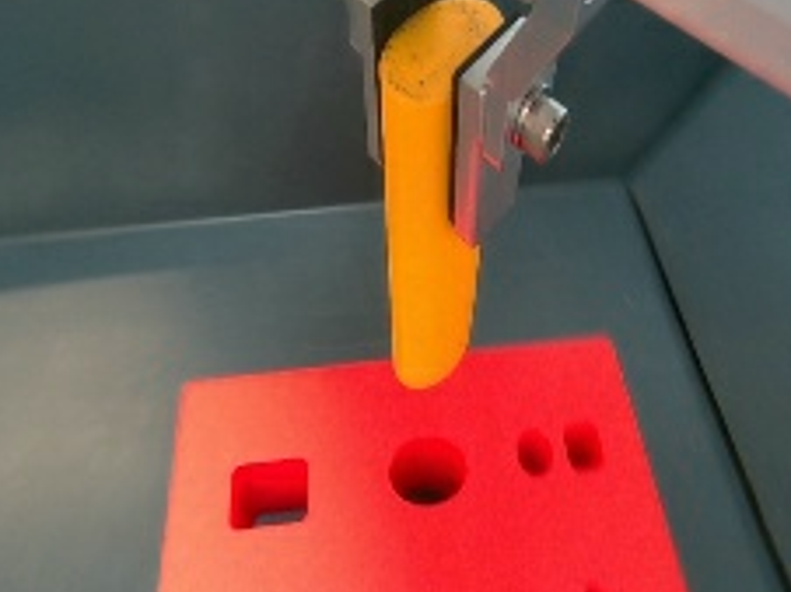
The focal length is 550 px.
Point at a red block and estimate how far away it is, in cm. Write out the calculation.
Location: (330, 530)
Edge pixels: (166, 535), (670, 535)
Apparent size = 670 − 166 = 504 px
Physical size ≈ 22.9 cm
Depth = focal length × physical size ÷ apparent size = 550 × 22.9 ÷ 504 = 25.0 cm
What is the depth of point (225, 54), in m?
0.340
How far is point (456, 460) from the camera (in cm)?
27.3
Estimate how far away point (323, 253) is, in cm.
38.5
